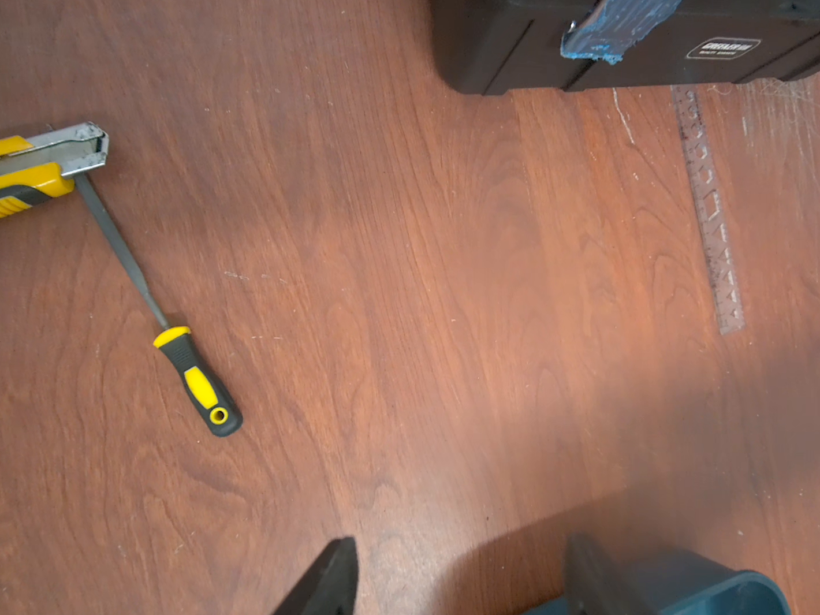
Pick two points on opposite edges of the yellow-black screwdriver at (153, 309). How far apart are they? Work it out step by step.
True size ≈ 12.8 cm
Endpoints: (98, 225), (234, 431)
Size in pixels = √((234 - 98)² + (431 - 225)²) = 247 px
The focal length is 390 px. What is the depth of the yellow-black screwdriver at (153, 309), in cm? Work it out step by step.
Depth = focal length · true size / size in pixels = 390 · 12.8 / 247 = 20.2 cm
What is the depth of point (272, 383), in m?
0.236
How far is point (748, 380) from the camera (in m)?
0.362
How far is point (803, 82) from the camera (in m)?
0.396
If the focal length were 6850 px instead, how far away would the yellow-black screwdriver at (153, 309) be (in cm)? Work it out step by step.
Depth = focal length · true size / size in pixels = 6850 · 12.8 / 247 = 355.0 cm
